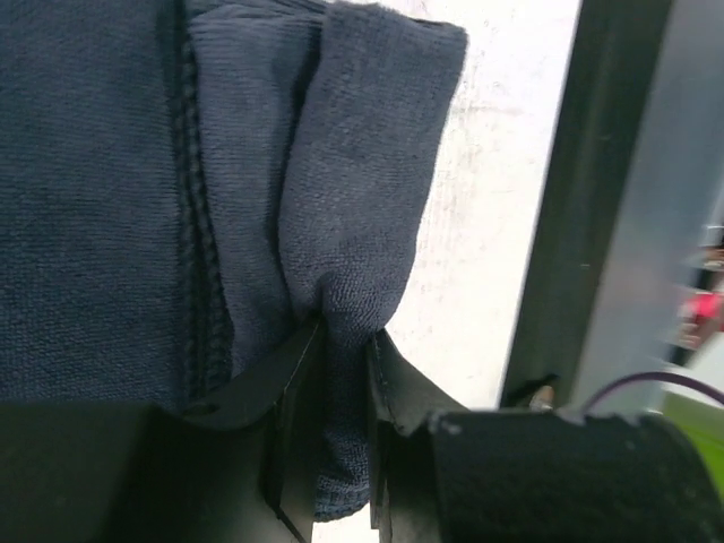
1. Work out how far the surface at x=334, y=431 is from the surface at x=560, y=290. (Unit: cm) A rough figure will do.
24 cm.
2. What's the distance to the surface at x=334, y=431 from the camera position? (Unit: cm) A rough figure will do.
13 cm.
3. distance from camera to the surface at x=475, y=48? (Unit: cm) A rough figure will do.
18 cm.
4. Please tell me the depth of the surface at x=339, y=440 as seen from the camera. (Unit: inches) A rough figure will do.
5 in.
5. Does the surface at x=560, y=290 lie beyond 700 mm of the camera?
No.
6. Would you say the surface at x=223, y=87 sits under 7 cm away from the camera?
No.
